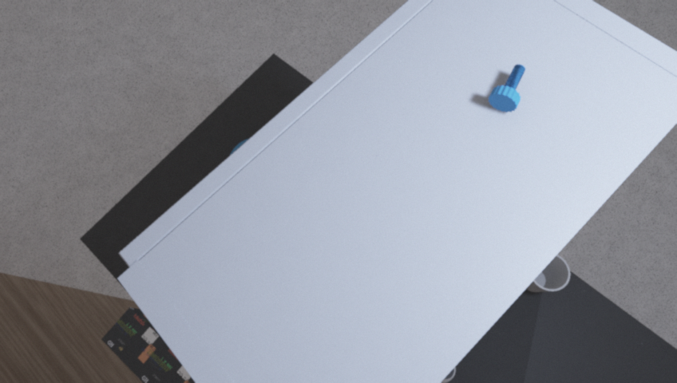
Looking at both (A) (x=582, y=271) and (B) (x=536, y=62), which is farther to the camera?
(A) (x=582, y=271)

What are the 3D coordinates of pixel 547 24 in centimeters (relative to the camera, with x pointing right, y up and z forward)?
(15.1, 12.1, 32.6)

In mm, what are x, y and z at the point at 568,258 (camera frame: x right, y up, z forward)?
(875, -253, 1708)

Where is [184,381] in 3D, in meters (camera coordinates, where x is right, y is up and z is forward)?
(-0.200, -0.246, 0.584)

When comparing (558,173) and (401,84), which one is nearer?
(558,173)

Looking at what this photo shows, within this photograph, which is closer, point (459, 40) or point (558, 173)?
point (558, 173)

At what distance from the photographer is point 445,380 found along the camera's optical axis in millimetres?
726

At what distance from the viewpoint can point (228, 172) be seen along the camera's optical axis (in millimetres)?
311

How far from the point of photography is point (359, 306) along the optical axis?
272mm

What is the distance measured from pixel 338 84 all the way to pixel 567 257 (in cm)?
166.7

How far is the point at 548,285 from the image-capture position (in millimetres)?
824

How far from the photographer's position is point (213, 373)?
0.27 meters

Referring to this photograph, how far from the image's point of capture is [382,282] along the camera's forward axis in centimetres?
27.5

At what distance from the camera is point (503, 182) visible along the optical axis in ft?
0.95

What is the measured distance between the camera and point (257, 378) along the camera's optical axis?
26.3 centimetres

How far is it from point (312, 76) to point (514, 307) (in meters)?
1.54

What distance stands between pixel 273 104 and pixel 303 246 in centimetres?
79.9

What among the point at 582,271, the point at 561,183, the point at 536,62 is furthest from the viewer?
the point at 582,271

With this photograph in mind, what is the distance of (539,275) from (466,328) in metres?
0.67

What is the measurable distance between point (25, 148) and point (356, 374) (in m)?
2.41

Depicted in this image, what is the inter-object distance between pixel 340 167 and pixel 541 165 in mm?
130

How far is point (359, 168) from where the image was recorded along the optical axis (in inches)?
11.89

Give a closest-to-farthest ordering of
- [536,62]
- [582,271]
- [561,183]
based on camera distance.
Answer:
[561,183], [536,62], [582,271]
